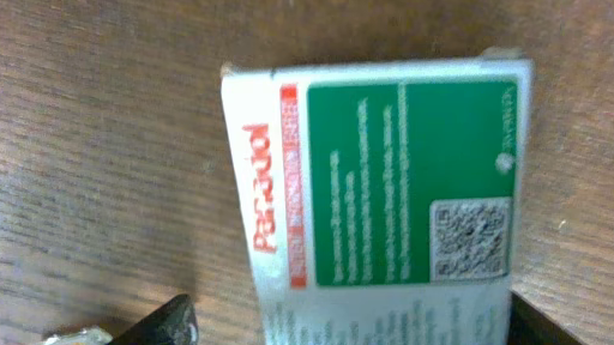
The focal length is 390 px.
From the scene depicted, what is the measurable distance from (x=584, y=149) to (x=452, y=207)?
5.0 cm

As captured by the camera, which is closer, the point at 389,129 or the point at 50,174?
the point at 389,129

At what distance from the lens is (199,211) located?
0.100 metres

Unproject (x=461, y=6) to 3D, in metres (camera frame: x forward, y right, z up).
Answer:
(0.083, 0.034, 0.036)

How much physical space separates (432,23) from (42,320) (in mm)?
129

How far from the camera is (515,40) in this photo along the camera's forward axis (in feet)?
0.274

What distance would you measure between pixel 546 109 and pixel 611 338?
0.064 m

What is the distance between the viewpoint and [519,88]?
60 millimetres

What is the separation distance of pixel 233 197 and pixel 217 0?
0.046 m

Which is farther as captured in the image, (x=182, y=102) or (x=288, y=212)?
(x=182, y=102)

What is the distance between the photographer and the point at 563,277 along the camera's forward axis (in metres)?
0.094

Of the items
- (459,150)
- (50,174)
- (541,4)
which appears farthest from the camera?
(50,174)

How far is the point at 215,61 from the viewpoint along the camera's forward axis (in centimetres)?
9.2

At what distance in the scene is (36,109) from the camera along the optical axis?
0.324 feet

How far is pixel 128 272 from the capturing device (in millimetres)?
106

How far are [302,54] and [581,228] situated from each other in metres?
0.079

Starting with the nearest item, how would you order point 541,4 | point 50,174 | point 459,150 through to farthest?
point 459,150, point 541,4, point 50,174

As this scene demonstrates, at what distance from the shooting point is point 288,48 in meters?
0.089

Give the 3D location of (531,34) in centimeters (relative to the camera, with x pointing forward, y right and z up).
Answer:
(8.3, 5.0, 3.1)

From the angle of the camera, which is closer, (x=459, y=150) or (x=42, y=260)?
(x=459, y=150)

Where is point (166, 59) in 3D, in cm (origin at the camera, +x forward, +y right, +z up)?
(9.3, -3.3, 2.7)

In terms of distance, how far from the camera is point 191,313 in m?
0.097

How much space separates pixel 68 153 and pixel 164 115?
0.027m
